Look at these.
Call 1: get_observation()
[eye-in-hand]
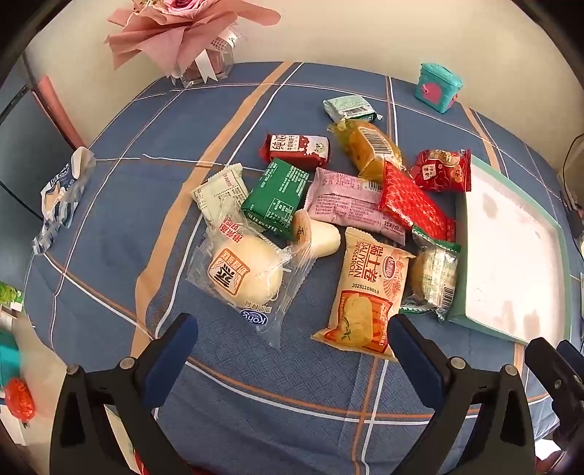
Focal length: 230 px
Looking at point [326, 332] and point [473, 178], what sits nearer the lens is point [326, 332].
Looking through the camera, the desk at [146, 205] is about 235 mm away.
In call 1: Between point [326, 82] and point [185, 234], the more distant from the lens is point [326, 82].
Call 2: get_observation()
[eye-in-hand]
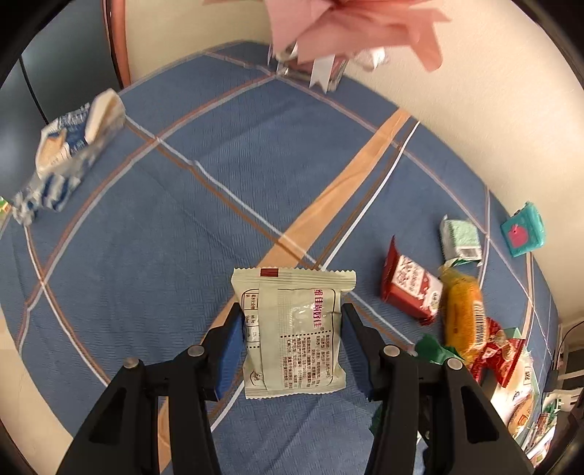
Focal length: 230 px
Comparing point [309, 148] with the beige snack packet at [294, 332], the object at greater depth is point [309, 148].
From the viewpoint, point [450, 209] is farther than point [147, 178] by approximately 66 mm.
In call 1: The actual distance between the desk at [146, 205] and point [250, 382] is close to 234 mm.
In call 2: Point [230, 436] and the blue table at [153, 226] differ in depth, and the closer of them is point [230, 436].
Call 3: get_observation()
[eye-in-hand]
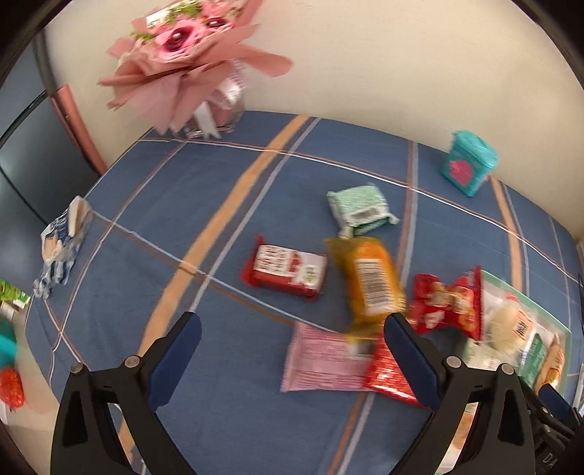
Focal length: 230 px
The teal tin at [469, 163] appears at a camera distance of 244 mm.
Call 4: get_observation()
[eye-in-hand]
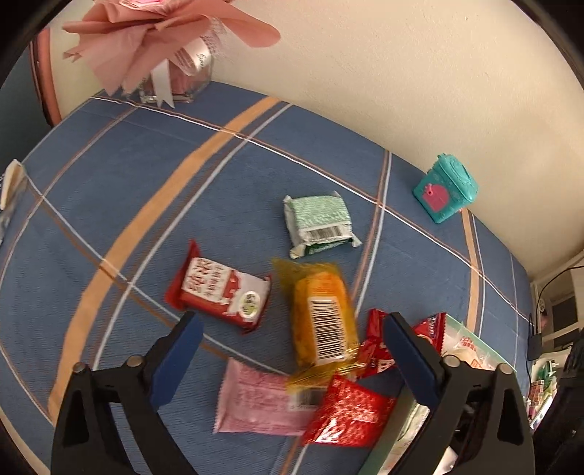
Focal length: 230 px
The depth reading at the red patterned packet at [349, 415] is 131 mm.
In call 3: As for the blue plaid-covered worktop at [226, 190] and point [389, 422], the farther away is the blue plaid-covered worktop at [226, 190].
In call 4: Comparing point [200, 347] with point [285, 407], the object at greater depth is point [200, 347].
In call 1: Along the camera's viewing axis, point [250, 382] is 160 mm out.
